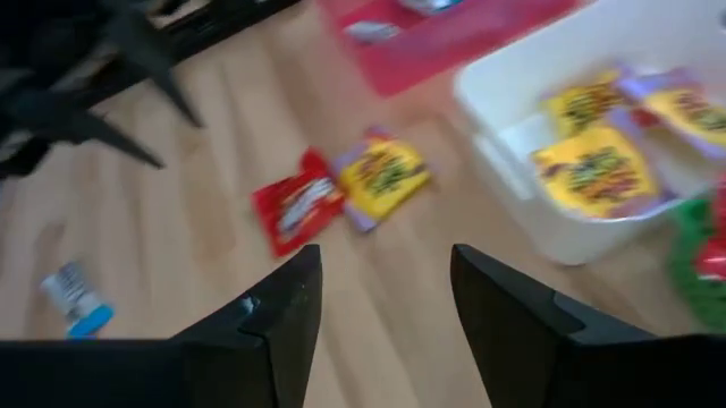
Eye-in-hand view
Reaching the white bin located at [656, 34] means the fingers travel 21.7 cm right, 7.8 cm up and 21.2 cm forward.
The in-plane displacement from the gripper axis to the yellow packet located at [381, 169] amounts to 0.6 cm right and 2.6 cm down.
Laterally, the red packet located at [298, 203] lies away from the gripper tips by 6.2 cm left.
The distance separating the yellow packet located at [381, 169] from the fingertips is 20.1 cm.
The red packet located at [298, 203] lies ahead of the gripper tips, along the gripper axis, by 19.1 cm.
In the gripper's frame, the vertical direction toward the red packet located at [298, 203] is down.
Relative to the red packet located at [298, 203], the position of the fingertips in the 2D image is lower.
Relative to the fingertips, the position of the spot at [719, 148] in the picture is higher.
